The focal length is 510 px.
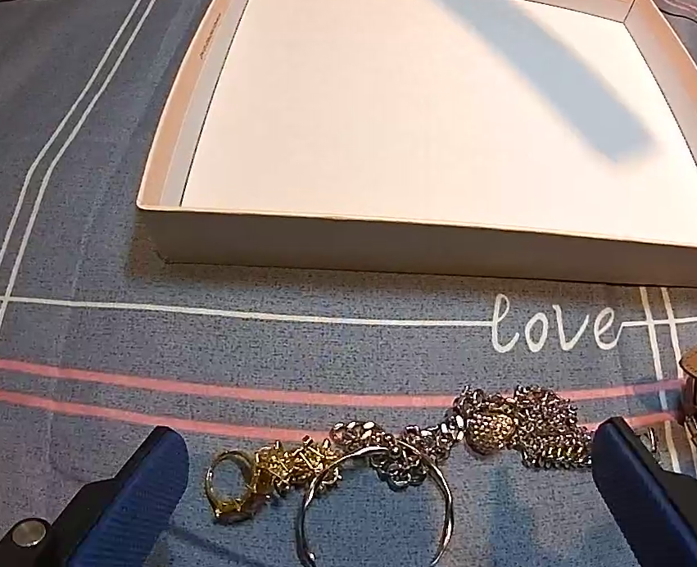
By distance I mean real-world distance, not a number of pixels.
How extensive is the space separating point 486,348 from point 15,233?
223 millimetres

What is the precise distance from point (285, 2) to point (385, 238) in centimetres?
21.1

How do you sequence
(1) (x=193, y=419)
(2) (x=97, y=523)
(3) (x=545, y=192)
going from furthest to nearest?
(3) (x=545, y=192)
(1) (x=193, y=419)
(2) (x=97, y=523)

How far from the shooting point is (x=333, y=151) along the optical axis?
23.0 centimetres

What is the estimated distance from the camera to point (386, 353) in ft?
0.606

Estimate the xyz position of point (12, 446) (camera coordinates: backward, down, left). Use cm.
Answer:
(-15.9, 6.3, 13.4)

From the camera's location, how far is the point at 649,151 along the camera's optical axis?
0.246m

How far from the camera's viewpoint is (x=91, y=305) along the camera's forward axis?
19.0 centimetres

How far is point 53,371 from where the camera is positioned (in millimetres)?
175

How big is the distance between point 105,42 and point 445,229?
26.5 centimetres

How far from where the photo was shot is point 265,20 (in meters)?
0.282

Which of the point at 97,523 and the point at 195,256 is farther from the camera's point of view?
the point at 195,256

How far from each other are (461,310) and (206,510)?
12.1 cm

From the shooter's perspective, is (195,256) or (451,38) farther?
(451,38)

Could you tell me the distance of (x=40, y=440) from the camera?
162 mm

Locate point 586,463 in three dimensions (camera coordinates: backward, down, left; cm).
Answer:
(-16.5, 6.8, -8.8)

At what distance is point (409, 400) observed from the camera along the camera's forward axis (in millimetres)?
177

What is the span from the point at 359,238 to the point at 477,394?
0.071m

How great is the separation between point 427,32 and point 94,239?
224 millimetres

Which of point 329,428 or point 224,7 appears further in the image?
point 224,7

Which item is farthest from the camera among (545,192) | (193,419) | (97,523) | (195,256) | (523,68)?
(523,68)

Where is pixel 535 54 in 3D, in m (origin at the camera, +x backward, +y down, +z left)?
(-0.280, -0.146, -0.116)

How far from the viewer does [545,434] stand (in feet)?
0.562
